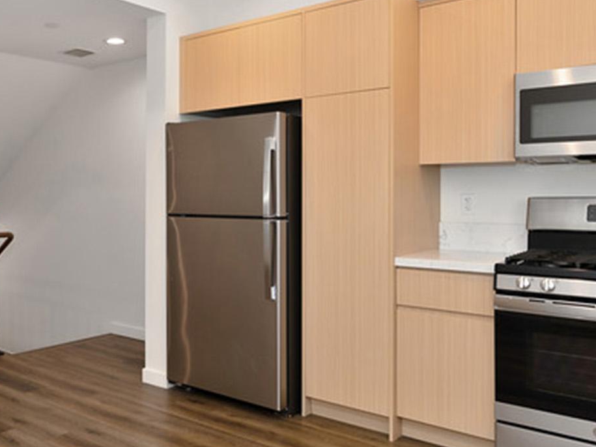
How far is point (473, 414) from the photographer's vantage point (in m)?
3.27

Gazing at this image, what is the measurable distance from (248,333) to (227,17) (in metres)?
2.09

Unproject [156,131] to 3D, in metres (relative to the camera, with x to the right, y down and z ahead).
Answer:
(-0.96, -0.62, 4.12)

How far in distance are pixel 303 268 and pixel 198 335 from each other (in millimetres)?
788

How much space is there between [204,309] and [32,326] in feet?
11.9

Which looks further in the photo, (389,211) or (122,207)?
(122,207)

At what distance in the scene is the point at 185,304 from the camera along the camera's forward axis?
394 centimetres

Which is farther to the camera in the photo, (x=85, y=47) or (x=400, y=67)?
(x=85, y=47)

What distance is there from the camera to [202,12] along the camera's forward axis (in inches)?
170

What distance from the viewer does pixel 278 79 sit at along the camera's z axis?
3.75 metres

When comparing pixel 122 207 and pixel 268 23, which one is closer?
pixel 268 23

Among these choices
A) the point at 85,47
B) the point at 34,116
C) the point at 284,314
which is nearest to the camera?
the point at 284,314

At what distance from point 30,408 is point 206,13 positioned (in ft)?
9.21

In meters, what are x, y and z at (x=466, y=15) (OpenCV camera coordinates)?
(0.81, -1.07, 3.48)

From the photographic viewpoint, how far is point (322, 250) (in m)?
3.60

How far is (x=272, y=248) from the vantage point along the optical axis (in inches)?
143

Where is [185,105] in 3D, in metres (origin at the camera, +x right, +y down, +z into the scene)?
(-0.75, -0.77, 4.09)

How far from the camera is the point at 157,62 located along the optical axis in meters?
4.09

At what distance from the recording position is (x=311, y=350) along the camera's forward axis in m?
3.66

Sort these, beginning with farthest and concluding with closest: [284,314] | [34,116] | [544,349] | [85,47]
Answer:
[34,116] > [85,47] > [284,314] > [544,349]

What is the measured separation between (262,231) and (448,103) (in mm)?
1177

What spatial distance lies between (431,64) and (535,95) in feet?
1.81

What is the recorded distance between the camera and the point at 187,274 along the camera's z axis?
155 inches
